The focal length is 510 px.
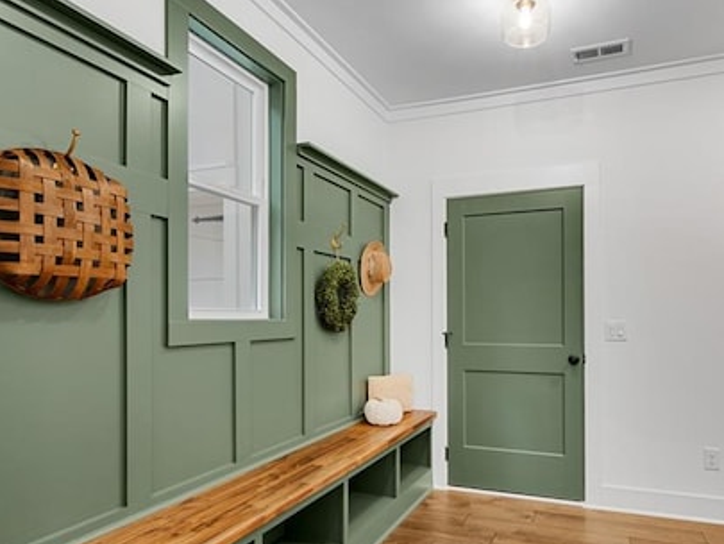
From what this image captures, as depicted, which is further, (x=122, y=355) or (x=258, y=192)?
(x=258, y=192)

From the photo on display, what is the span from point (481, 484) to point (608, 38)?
281 centimetres

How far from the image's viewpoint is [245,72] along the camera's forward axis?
2573mm

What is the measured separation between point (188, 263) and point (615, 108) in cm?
266

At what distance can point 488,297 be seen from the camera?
333cm

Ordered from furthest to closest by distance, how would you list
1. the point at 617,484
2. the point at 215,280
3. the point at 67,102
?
the point at 617,484, the point at 215,280, the point at 67,102

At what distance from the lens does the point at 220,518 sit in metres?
1.67

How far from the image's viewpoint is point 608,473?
2892 millimetres

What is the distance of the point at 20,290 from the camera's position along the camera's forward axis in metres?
1.45

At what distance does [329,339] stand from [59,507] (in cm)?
156

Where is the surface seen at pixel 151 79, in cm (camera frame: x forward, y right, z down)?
(189, -70, -65)

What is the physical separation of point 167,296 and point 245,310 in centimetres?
62

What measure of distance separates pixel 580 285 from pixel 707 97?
1.31 metres

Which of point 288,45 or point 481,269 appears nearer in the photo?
point 288,45

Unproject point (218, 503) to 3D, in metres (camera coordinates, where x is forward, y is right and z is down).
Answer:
(1.81, -0.49, 0.82)

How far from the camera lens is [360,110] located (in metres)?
3.44

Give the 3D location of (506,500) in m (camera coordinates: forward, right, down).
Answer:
(3.11, 0.95, 1.48)

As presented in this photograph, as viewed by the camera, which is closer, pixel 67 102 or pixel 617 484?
pixel 67 102

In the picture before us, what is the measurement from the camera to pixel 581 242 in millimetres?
3074

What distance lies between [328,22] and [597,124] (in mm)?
1725

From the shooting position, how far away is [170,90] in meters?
1.97

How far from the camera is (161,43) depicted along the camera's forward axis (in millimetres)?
2009

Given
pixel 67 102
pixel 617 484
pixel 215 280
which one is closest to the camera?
pixel 67 102
